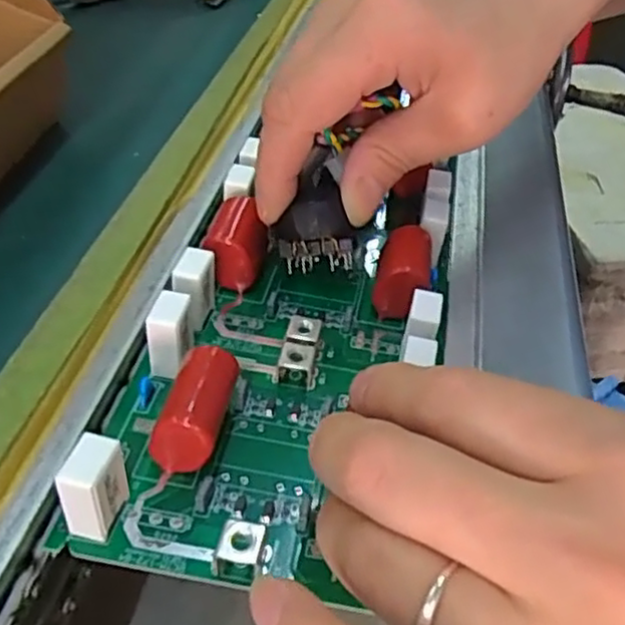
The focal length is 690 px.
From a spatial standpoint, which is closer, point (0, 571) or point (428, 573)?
point (428, 573)

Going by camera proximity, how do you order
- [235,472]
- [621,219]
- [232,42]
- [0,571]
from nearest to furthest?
[0,571]
[235,472]
[232,42]
[621,219]

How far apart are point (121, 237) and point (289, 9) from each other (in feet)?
0.75

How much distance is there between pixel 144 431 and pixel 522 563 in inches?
4.74

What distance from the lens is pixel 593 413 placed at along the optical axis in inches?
5.14

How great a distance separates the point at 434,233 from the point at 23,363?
0.460 ft

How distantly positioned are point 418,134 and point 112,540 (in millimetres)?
147

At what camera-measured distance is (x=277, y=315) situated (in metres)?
0.24

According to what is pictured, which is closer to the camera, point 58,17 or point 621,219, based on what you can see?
point 58,17

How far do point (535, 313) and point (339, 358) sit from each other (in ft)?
0.22

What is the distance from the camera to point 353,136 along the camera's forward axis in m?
0.24

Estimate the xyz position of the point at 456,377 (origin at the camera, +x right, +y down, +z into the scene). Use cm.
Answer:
(3.1, 1.3, 14.5)

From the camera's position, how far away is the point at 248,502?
0.624 ft

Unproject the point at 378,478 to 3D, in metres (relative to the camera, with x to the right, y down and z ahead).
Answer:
(0.013, 0.030, 0.131)

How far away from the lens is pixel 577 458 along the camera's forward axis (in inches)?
4.89

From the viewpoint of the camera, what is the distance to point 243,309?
0.787ft

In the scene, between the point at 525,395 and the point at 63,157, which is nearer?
the point at 525,395

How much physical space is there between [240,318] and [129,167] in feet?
0.30

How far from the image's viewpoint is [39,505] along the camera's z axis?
0.18m

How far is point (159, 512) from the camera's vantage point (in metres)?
0.19

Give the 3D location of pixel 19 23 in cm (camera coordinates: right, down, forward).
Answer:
(-12.0, -12.0, 28.5)

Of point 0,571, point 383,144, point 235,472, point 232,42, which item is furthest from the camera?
point 232,42

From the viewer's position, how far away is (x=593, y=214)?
2.331 feet
